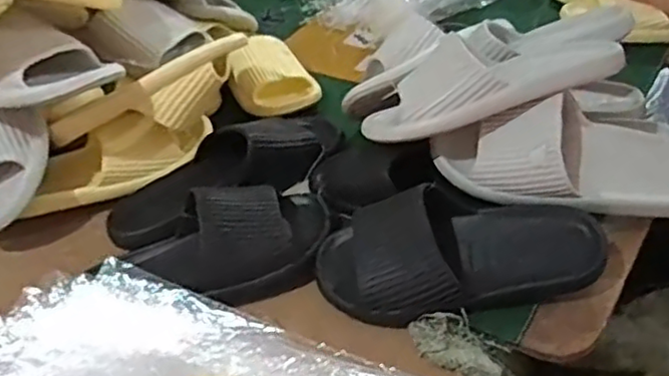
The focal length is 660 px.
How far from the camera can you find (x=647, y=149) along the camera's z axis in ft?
2.10

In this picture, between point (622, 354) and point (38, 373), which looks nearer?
point (38, 373)

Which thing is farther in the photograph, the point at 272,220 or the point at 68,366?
the point at 272,220

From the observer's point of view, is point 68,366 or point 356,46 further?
point 356,46

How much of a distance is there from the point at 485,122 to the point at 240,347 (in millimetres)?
324

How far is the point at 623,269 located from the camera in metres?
0.61

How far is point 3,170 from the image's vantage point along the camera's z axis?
78.7 centimetres

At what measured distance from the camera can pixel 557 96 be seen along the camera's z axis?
63.6 cm

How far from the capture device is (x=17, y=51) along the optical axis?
0.78 meters

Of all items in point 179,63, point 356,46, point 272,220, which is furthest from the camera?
point 356,46

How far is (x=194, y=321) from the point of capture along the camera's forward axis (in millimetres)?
620

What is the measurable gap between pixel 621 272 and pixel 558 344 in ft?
0.36

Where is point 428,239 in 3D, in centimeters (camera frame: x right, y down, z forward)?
(8.8, 4.7, 59.2)

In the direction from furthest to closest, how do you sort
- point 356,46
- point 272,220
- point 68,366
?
point 356,46 → point 272,220 → point 68,366

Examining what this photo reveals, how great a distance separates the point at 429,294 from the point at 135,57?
19.51 inches

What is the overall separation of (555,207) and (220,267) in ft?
1.09

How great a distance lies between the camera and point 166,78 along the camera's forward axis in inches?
30.61

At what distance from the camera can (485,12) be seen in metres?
1.06

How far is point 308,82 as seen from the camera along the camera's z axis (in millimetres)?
900

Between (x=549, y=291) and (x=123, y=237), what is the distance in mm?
445

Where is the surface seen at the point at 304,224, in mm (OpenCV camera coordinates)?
(-28, 40, 719)

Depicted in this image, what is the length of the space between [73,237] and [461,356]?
0.47m

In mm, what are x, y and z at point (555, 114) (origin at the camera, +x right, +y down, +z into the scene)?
(219, -73, 632)
